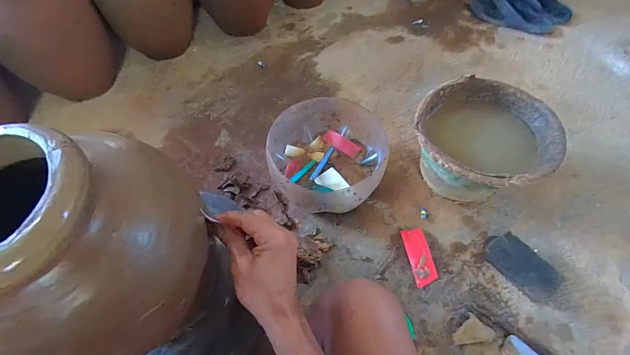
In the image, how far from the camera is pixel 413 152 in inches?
28.33

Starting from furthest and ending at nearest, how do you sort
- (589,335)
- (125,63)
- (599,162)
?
(125,63) > (599,162) > (589,335)

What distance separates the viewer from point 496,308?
21.50 inches

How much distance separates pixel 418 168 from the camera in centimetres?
70.0

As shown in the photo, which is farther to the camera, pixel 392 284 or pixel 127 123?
pixel 127 123

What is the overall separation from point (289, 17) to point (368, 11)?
27.6cm

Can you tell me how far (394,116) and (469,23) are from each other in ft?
1.69

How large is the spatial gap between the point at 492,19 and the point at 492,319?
953 mm

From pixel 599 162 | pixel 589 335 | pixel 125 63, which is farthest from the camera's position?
pixel 125 63

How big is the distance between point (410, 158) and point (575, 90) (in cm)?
55.4

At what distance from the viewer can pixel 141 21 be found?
31.02 inches

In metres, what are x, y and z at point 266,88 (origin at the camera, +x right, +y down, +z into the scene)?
(-0.136, -0.252, 0.846)

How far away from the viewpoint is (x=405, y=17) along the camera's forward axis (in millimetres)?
1026

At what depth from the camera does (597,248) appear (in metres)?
0.60

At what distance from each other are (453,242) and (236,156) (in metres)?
0.52

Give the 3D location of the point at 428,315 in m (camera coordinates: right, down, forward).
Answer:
(0.206, 0.250, 0.542)

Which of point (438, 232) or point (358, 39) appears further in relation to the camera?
point (358, 39)

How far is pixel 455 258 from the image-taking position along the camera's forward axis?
59.5cm

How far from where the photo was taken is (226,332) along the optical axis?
451mm

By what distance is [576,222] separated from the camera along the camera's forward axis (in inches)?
24.66

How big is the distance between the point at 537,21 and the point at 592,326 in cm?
93.0

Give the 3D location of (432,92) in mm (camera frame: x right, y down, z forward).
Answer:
(240, -173, 608)

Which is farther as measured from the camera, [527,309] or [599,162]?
[599,162]
